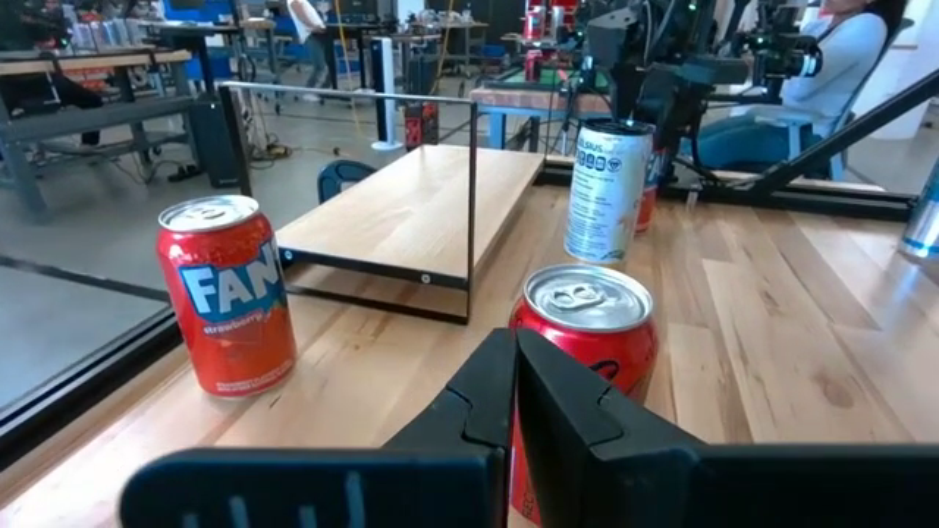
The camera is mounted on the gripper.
[INFO] fingertip-to-Coke can seen at (584,341) lateral offset: 3 cm to the right
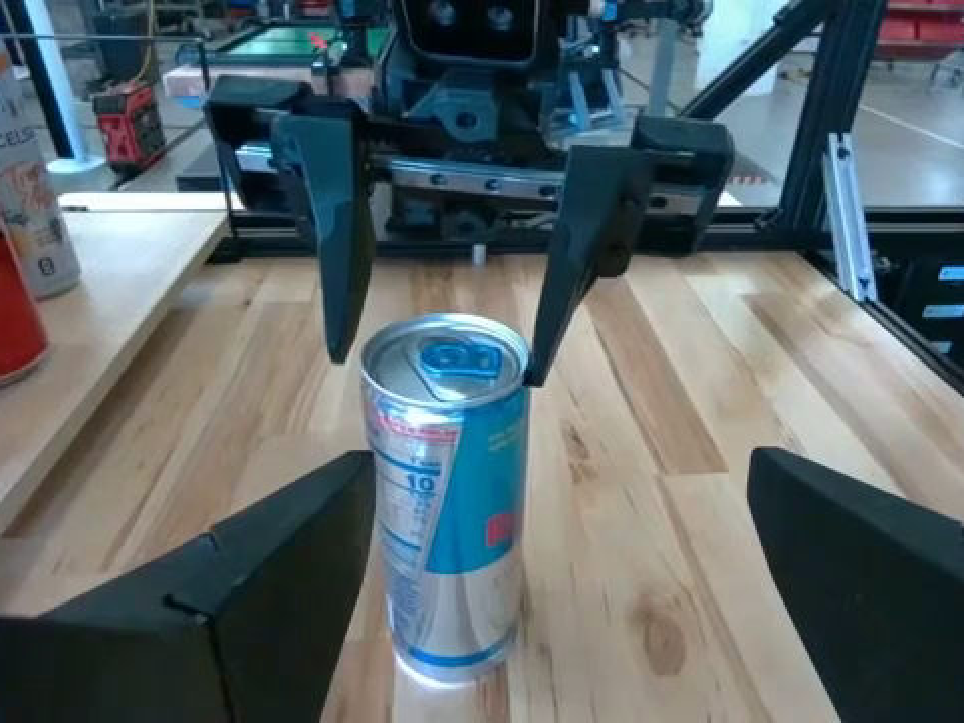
[INFO] fingertip-to-can seen at (444,493) lateral offset: 3 cm to the left
